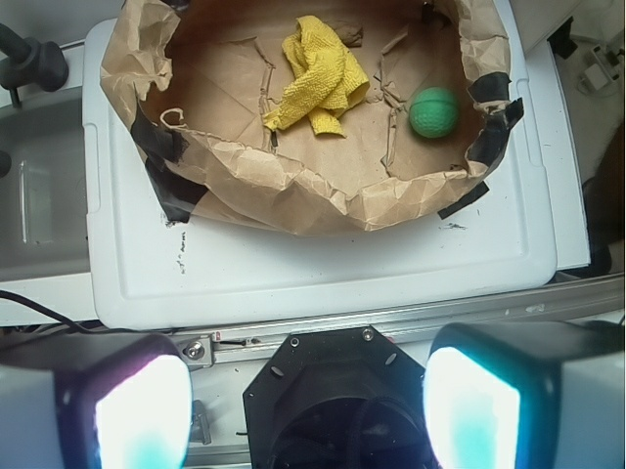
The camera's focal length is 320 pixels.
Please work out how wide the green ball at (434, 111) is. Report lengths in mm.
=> ~39 mm
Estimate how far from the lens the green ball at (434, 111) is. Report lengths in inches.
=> ~9.9 in
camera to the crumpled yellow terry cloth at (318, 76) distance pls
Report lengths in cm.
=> ~23.9 cm
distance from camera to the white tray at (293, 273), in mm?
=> ~275 mm
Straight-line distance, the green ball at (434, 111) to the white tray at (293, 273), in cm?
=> ~17.3 cm
